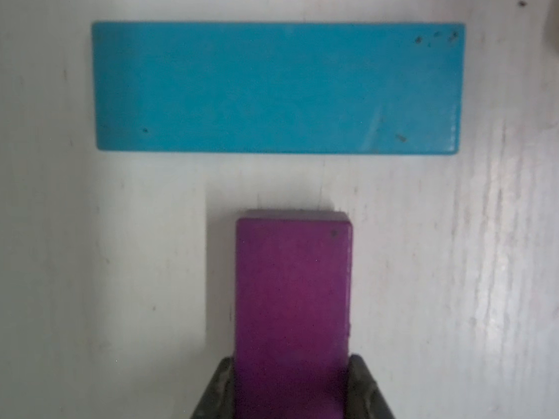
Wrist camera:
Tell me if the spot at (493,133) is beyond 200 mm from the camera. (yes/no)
No.
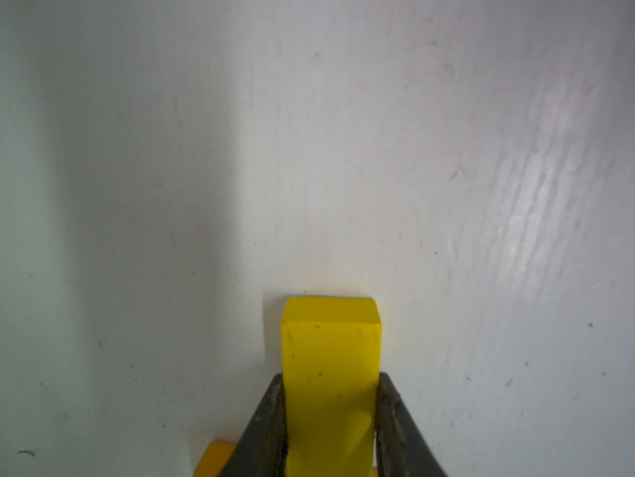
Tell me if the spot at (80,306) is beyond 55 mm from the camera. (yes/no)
Yes.
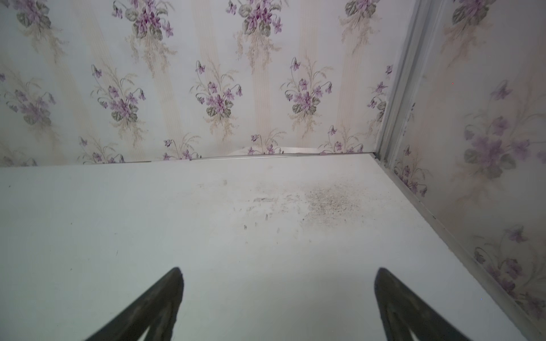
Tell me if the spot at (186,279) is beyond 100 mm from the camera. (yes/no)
Yes.
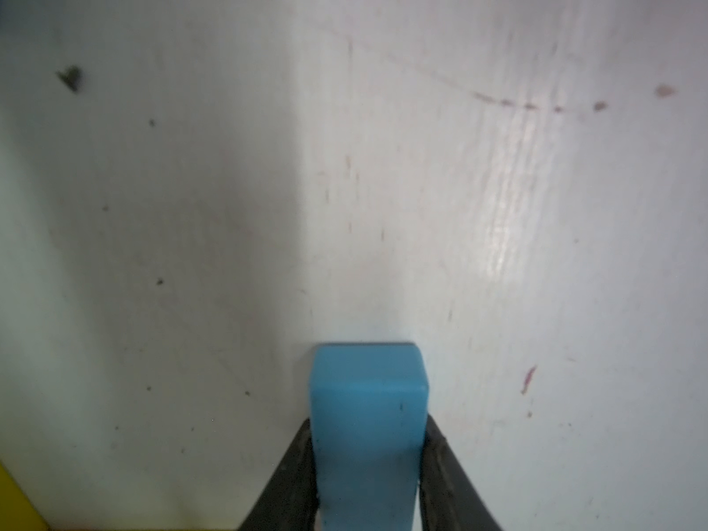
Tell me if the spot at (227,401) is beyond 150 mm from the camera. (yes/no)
No.
